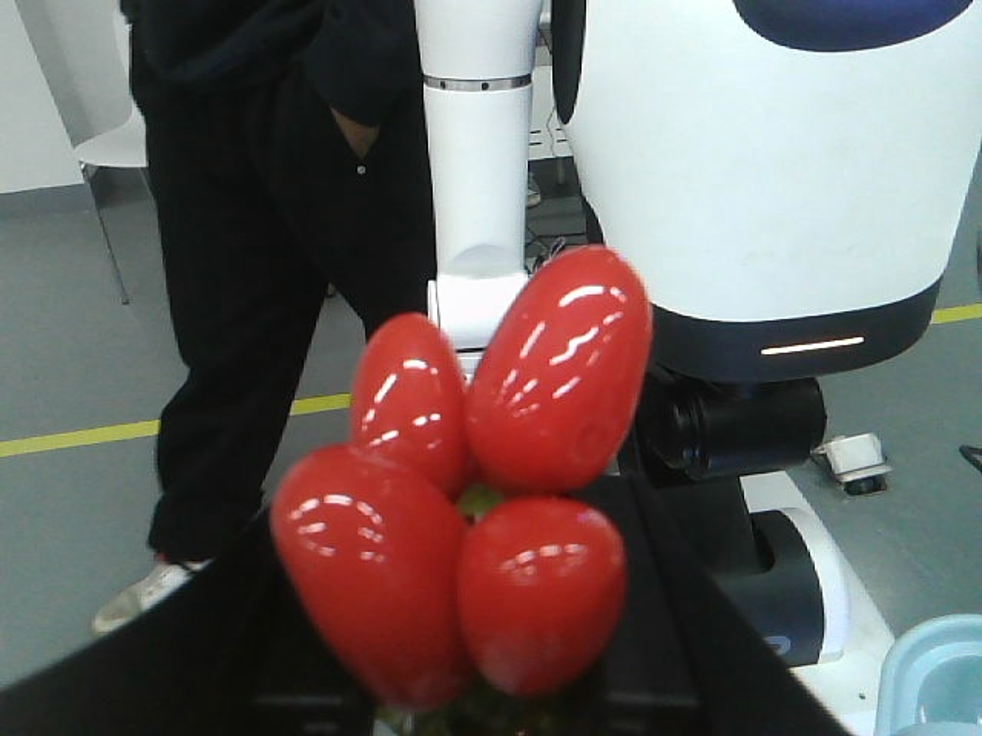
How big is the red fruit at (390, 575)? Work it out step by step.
True size ≈ 3.0 cm
Endpoints: (326, 447), (451, 698)
Apparent size = √((451 − 326)² + (698 − 447)²) = 280 px
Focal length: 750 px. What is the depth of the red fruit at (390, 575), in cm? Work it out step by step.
Distance from the camera = focal length × true size / apparent size = 750 × 3.0 / 280 = 8.0 cm
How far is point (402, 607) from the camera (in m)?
0.075
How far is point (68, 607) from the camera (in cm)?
154.0
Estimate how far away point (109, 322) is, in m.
2.504
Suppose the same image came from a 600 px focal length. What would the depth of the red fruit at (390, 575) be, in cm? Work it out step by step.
Distance from the camera = focal length × true size / apparent size = 600 × 3.0 / 280 = 6.4 cm
